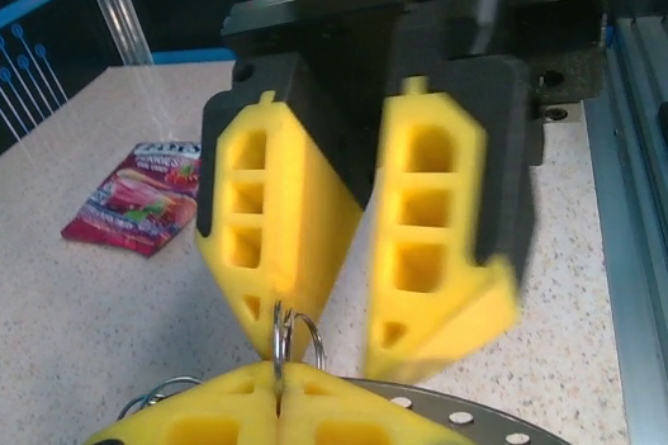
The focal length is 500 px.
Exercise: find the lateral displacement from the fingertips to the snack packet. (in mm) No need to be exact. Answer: 130 millimeters to the left
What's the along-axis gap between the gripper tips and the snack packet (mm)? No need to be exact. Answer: 352 millimeters
